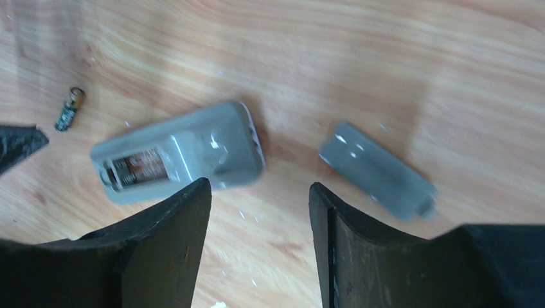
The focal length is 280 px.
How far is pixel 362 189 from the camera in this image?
0.482 ft

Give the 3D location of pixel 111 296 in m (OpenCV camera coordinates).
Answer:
(-0.035, 0.032, 0.060)

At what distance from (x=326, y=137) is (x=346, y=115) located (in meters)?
0.016

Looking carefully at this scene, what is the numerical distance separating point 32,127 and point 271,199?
14.6 centimetres

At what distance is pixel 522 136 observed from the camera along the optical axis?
116mm

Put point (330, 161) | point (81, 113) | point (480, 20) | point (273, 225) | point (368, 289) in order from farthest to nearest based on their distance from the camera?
point (81, 113)
point (273, 225)
point (330, 161)
point (480, 20)
point (368, 289)

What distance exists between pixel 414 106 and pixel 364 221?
0.231 ft

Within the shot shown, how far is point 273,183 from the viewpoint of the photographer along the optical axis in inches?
6.63

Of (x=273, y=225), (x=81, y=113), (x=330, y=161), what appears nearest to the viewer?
(x=330, y=161)

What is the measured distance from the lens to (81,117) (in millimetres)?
218

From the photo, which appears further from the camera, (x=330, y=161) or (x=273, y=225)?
(x=273, y=225)

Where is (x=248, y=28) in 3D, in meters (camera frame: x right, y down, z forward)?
(-0.011, -0.066, 0.147)

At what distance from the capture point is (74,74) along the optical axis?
0.679ft

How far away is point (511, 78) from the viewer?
11.2cm

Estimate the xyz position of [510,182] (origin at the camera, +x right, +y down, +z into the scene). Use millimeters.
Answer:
(108, 13, 122)

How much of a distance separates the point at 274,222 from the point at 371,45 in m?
0.116

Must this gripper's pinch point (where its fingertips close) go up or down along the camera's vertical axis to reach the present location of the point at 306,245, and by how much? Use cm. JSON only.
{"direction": "down", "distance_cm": 4.0}

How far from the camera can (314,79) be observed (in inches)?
5.57

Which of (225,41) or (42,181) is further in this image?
(42,181)

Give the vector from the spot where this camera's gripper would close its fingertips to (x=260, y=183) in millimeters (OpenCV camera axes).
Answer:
(0, 2, 23)

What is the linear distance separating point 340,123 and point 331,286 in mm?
80

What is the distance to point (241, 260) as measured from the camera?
0.196m

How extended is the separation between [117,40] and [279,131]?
0.126 meters

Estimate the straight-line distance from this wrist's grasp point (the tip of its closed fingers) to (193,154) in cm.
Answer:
4.2

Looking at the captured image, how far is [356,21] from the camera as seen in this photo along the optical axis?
127 millimetres

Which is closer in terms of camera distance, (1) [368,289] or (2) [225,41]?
(1) [368,289]

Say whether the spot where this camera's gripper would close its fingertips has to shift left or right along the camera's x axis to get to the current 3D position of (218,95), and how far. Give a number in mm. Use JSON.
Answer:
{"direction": "left", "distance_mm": 25}
